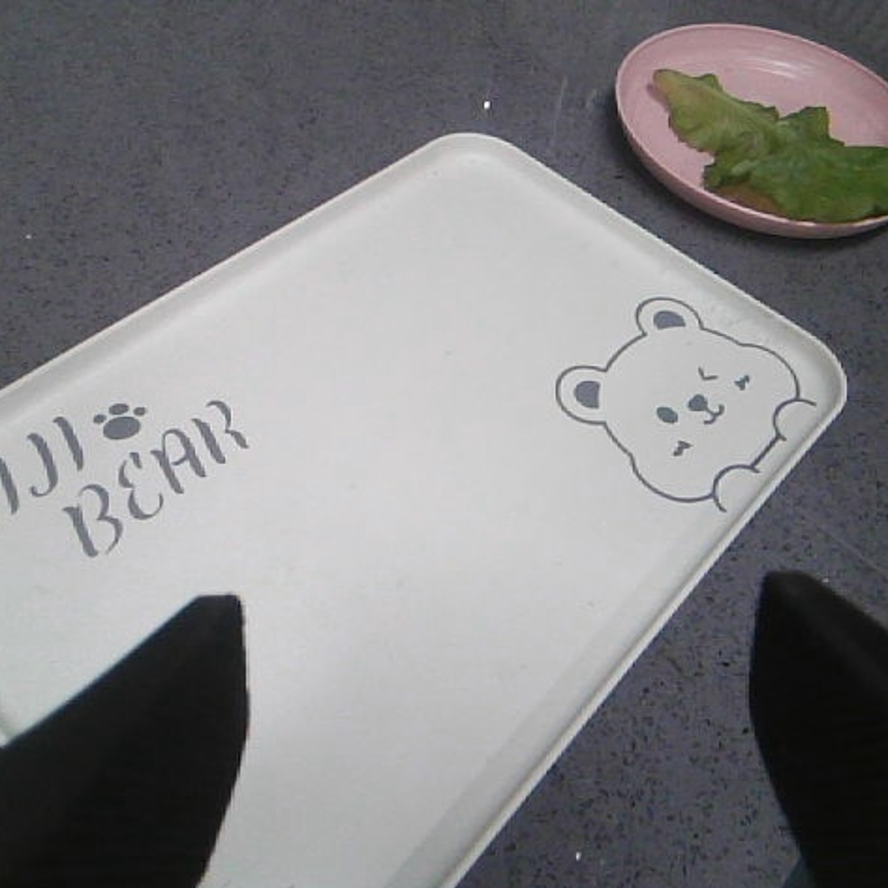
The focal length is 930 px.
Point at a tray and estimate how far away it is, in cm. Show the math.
Location: (406, 423)
Edge pixels: (132, 317), (602, 698)
Size in the image = √((602 - 132)² + (698 - 317)²) = 605 px
True size ≈ 26.5 cm
Distance = focal length × true size / size in the image = 930 × 26.5 / 605 = 40.7 cm
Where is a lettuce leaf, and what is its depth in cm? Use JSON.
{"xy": [785, 160], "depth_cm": 54.1}
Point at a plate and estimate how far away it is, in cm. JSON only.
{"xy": [781, 70], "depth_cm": 62.9}
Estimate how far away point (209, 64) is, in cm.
57.4
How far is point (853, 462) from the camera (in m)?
0.444
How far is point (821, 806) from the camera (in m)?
0.102
